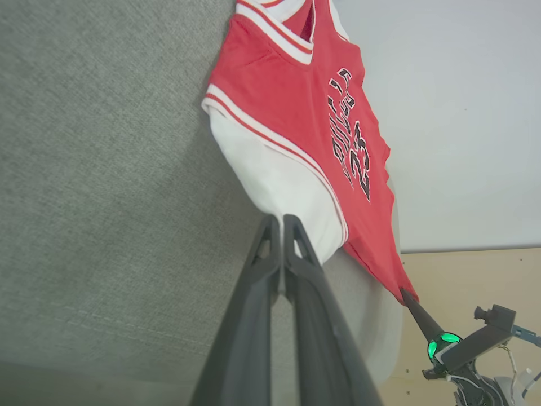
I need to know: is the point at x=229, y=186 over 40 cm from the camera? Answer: no
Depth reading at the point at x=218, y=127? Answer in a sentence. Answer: The camera is separated from the point at x=218, y=127 by 16.1 cm.
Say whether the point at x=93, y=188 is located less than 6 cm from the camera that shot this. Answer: no
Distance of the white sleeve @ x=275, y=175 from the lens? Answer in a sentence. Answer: The white sleeve @ x=275, y=175 has a depth from the camera of 16.7 cm.
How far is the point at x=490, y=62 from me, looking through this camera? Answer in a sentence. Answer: Along the camera's viewing axis, the point at x=490, y=62 is 60.3 cm out.
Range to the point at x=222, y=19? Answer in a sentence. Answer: From where the picture was taken, the point at x=222, y=19 is about 18.3 cm away.
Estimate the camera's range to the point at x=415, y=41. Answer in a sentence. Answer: In camera coordinates, the point at x=415, y=41 has a depth of 59.2 cm.
